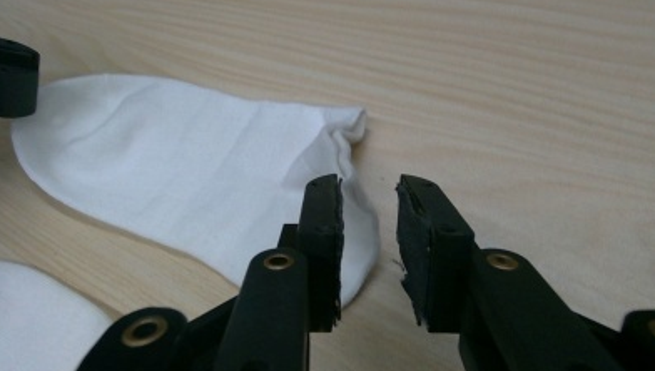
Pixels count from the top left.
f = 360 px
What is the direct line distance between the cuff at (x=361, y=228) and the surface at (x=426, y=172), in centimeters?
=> 4.1
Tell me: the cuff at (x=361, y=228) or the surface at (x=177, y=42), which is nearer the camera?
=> cuff at (x=361, y=228)
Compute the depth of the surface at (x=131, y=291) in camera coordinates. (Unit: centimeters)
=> 14.4
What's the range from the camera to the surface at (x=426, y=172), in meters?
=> 0.147
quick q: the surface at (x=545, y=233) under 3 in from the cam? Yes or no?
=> No
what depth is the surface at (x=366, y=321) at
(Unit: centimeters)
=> 12.3
